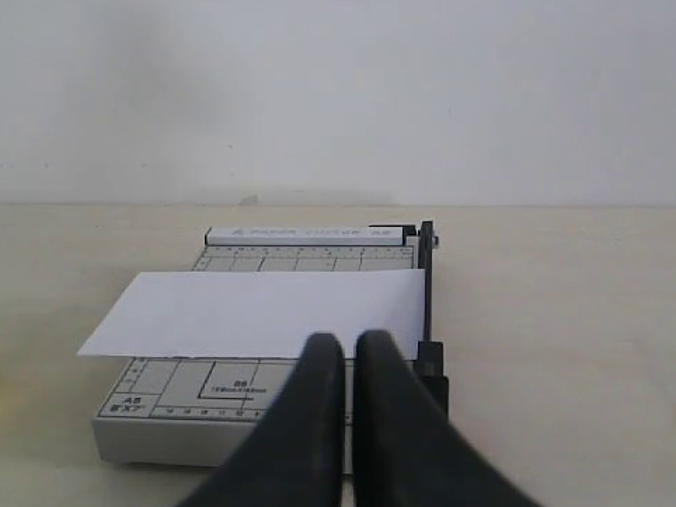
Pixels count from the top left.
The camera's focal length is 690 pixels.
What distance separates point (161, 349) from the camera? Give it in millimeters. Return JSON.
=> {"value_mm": 450}
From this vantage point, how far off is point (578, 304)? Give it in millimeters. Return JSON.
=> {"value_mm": 528}
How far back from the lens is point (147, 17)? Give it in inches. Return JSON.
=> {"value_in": 25.2}
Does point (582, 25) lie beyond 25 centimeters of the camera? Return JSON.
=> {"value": true}
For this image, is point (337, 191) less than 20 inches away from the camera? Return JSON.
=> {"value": false}
